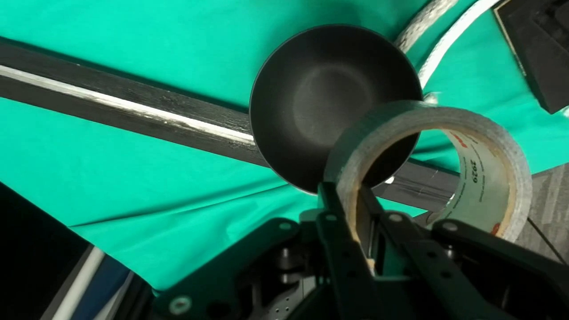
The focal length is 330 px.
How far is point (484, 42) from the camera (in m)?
0.345
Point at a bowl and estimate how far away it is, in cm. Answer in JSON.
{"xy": [328, 89], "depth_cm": 36.2}
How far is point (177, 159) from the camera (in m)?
0.436
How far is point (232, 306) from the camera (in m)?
0.085
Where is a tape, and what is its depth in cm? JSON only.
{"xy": [484, 178], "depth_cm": 18.1}
